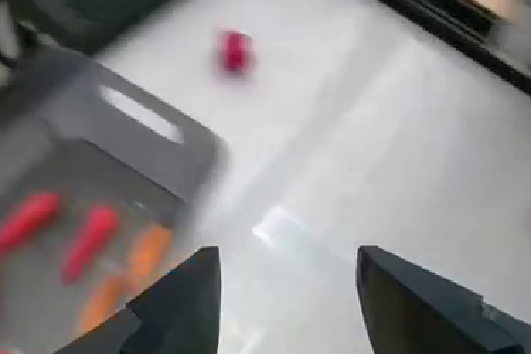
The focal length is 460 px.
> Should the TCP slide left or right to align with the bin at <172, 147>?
Left.
